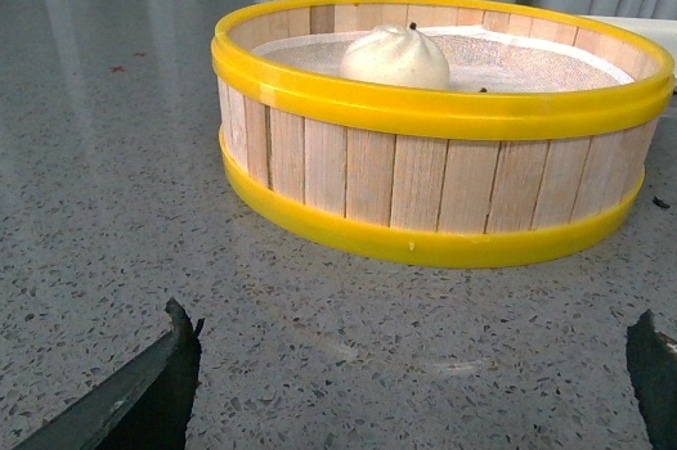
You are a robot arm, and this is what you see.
**Question:** How far must I push the gripper forward so the fingertips line up with the bun at [394, 57]? (in centimetres) Just the number.
**Answer:** 18.2

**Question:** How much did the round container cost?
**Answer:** The photo doesn't show its price, so I can't tell.

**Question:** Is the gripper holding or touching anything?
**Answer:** No, its dark fingers are apart with nothing between them.

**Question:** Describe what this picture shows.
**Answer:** A round wooden steamer basket with yellow rims and a white bun inside sits on a speckled grey surface, with two dark gripper fingers at the lower edges of the view.

